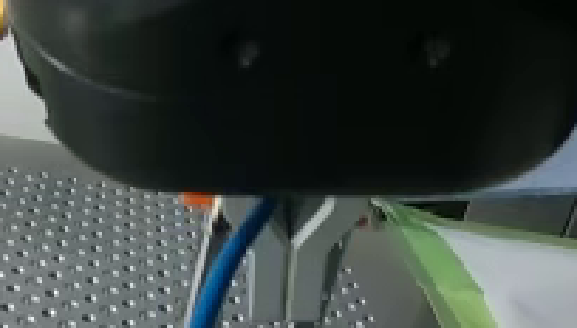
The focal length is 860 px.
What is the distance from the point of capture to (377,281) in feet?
1.79

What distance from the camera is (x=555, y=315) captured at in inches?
22.57

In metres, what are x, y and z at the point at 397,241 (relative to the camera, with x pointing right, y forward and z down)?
(0.077, 0.618, 0.056)

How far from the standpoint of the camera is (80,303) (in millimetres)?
434

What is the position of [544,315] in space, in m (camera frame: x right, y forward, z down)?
(0.165, 0.565, 0.098)

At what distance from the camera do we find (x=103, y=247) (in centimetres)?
50.2

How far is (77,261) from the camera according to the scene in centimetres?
47.6

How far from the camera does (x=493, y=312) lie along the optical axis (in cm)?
54.7

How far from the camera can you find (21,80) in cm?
107.4

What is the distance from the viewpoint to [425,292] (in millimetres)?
549

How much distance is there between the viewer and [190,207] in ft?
1.90

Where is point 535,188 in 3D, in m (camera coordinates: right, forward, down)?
(0.200, 0.718, 0.021)
